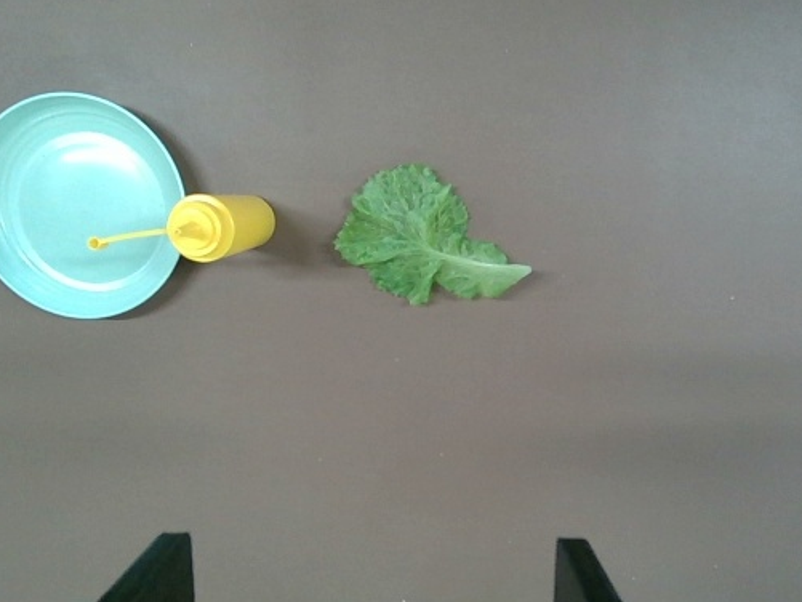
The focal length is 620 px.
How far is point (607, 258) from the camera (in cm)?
57.8
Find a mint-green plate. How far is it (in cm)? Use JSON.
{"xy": [69, 170], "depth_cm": 56.3}
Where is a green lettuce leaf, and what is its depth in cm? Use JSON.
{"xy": [404, 231], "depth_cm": 55.8}
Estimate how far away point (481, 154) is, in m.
0.562
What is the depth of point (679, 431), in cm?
61.0
